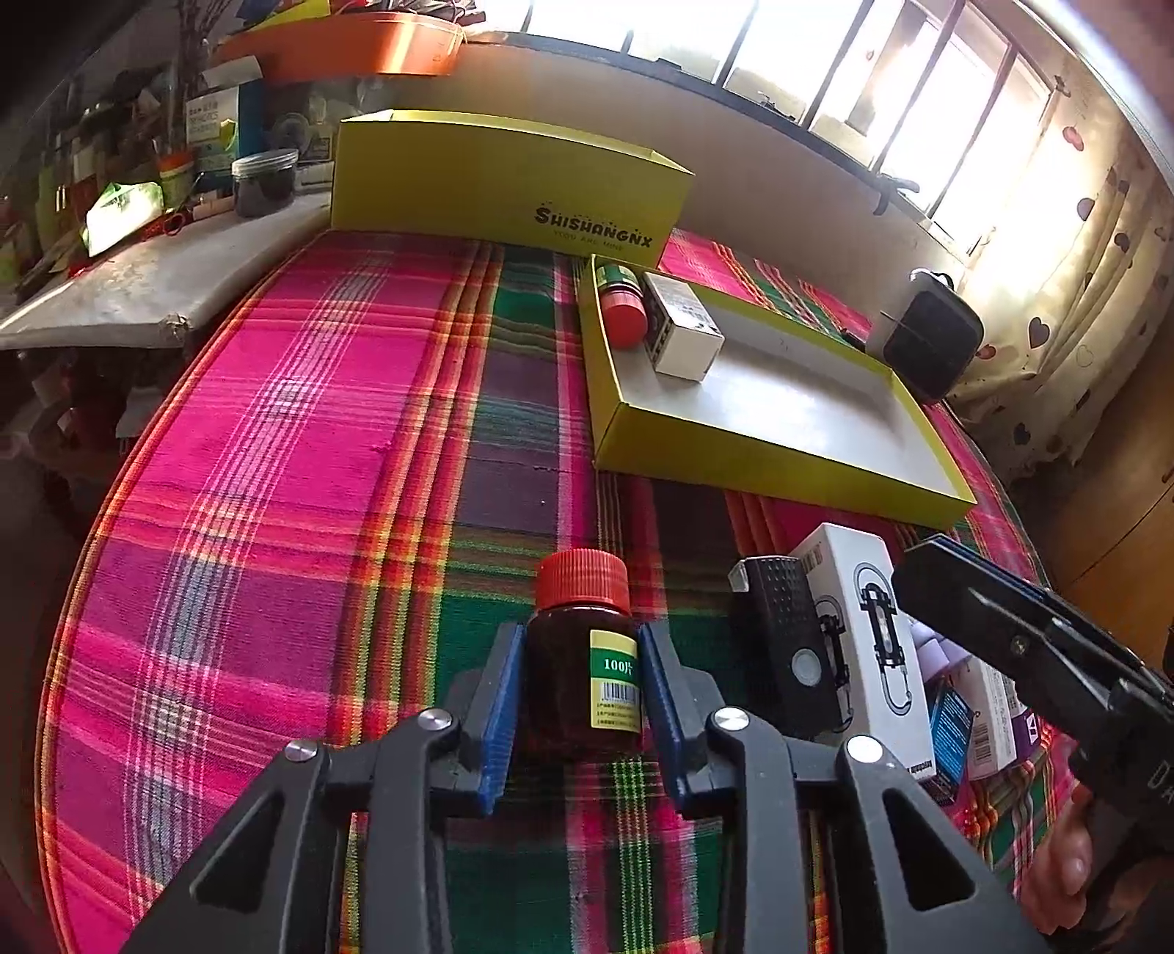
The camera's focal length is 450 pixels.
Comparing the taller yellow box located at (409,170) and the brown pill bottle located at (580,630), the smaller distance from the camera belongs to the brown pill bottle.
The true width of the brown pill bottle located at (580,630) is 0.028 m.
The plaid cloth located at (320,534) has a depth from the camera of 0.132 m.
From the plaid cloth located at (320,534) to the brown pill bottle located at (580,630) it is 0.094 m.
